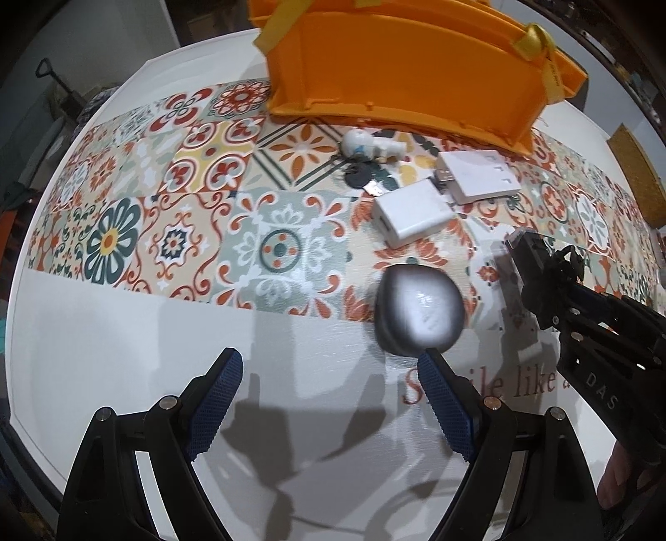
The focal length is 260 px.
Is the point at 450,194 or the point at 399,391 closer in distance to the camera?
the point at 399,391

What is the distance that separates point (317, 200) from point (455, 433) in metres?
0.170

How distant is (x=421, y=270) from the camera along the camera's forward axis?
0.145m

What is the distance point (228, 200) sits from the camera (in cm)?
18.6

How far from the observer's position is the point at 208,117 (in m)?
0.222

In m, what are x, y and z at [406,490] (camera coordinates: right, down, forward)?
(0.052, 0.141, 0.126)

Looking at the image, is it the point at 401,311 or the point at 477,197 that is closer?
the point at 401,311

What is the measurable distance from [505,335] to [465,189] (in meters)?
0.116

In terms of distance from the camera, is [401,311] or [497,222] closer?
[401,311]

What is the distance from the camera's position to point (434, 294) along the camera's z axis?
138 millimetres

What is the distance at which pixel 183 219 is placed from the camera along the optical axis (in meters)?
0.183

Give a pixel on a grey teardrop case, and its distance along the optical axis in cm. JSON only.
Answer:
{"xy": [418, 310], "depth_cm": 13.6}

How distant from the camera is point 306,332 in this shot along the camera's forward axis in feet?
0.519

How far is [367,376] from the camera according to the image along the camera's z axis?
15.0 centimetres

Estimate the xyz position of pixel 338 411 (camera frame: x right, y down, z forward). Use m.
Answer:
(0.005, 0.079, 0.144)

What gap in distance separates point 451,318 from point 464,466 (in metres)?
0.113

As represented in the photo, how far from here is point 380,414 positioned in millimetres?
143

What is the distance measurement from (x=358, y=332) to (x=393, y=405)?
52mm
